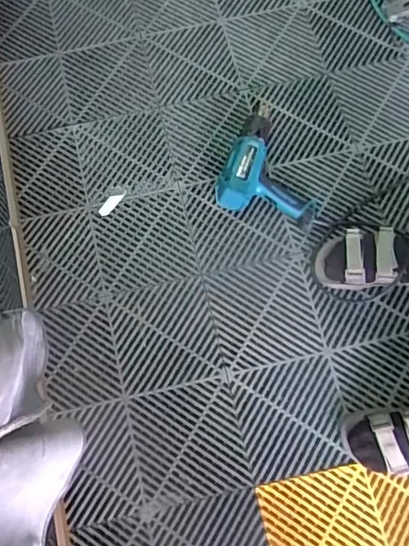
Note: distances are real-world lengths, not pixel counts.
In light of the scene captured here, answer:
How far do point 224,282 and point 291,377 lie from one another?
228 millimetres

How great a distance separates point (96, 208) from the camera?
3.696 ft

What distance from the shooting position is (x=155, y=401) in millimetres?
1043

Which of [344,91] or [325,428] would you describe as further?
[344,91]

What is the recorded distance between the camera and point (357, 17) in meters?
1.29

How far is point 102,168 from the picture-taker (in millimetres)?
1154

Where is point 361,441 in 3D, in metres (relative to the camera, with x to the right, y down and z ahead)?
(0.282, 0.303, 1.009)

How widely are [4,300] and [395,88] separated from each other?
102.0 cm

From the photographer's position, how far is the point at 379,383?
1.08 m

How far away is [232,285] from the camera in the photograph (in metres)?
1.10

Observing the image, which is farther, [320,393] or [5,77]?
[5,77]

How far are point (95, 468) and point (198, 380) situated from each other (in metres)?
0.26

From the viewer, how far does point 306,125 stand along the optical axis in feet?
3.98

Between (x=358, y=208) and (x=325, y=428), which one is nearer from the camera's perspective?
(x=325, y=428)

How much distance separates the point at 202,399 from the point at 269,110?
66.9 centimetres

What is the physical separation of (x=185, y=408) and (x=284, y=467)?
0.21 m

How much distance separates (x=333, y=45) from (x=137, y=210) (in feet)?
2.10

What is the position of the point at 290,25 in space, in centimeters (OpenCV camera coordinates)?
(21.3, -61.6, 127.6)

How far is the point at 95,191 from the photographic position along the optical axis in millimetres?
1140

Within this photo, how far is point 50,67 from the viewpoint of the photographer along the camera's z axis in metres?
1.22

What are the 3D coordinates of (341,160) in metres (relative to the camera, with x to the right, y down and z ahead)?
(0.306, -0.255, 1.191)
